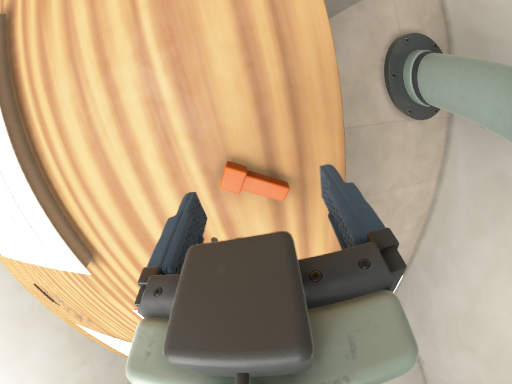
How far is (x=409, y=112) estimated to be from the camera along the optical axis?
80.3cm

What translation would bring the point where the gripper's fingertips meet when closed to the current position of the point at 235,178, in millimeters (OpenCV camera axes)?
(-22, -14, 39)

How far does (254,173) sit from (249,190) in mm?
18

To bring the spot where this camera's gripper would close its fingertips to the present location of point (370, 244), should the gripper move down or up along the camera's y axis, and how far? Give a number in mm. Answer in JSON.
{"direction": "down", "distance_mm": 18}

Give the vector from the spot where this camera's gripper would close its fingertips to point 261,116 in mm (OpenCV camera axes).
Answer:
(2, -70, 22)

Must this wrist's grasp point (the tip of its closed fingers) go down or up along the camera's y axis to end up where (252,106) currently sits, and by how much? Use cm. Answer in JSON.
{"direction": "up", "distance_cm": 7.8}

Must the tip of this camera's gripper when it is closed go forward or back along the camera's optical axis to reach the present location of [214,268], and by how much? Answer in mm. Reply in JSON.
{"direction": "back", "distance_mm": 109}

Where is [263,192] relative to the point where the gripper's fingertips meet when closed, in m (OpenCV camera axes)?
(0.005, -0.001, 0.050)

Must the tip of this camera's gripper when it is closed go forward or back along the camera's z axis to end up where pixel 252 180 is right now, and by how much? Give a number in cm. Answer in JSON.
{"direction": "forward", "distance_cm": 4.2}

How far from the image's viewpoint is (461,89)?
1.338 ft

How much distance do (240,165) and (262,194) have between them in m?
0.037

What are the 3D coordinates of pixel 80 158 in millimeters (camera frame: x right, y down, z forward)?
(-222, -42, 193)

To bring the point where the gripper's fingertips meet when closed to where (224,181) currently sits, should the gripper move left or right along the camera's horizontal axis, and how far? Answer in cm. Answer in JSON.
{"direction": "left", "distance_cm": 3.3}

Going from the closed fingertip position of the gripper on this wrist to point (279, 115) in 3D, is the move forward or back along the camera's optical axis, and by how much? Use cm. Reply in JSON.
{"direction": "forward", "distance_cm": 2.2}

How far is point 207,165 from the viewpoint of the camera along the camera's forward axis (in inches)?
8.12

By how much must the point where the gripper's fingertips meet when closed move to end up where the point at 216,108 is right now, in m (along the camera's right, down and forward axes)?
(-0.039, -0.077, 0.017)

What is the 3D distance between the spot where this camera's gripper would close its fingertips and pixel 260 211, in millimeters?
84

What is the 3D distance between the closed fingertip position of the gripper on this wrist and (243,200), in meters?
0.074

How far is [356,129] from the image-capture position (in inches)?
36.35

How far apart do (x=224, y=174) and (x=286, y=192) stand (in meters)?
0.065
